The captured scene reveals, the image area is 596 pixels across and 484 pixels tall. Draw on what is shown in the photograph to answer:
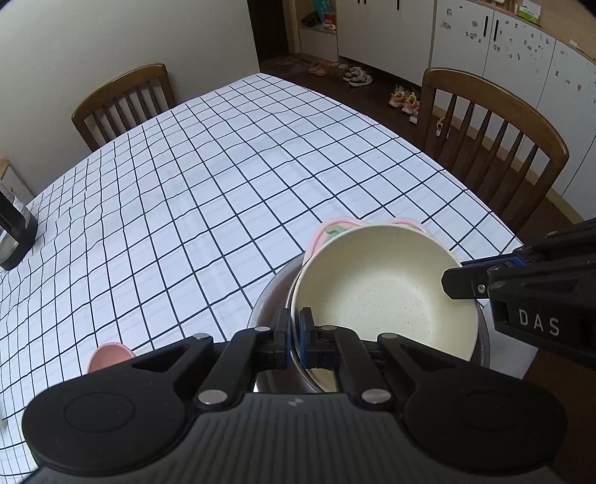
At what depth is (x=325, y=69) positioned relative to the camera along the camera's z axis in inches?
86.98

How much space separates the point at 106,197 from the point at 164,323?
0.28m

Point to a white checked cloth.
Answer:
[209, 193]

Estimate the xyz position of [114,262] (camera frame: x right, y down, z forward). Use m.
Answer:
(-0.240, 0.019, 0.314)

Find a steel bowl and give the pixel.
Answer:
(272,298)

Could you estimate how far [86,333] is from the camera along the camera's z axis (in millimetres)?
258

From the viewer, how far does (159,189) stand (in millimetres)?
383

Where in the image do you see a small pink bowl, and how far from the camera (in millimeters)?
(110,355), 195 millimeters

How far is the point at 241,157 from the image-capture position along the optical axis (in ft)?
1.32

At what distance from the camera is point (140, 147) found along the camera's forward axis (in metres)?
0.47

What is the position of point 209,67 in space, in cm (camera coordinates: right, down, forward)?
(-38.9, -82.0, 103.4)

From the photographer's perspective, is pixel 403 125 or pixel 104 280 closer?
pixel 104 280

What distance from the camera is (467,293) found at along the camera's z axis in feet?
0.47

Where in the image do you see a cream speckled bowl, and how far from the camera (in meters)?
[383, 294], 0.187 meters

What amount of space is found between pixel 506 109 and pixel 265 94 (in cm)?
60.0

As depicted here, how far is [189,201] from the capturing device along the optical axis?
35.9 cm

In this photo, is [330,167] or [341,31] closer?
[330,167]

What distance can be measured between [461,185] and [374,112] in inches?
67.64

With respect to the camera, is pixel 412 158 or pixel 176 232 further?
pixel 412 158

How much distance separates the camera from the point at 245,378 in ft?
0.24

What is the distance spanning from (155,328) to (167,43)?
3.835 feet
